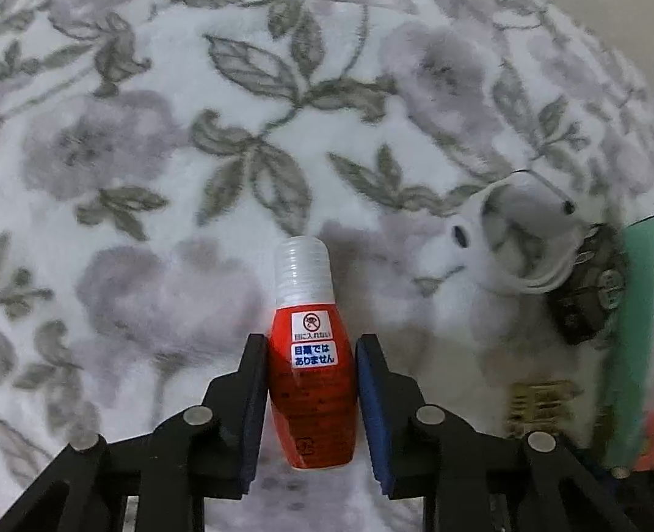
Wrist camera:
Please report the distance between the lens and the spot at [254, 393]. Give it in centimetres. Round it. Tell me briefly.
9 centimetres, roughly.
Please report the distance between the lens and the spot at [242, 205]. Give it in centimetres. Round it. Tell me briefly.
14 centimetres, roughly.
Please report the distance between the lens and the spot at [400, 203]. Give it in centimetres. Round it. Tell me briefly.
15 centimetres, roughly.
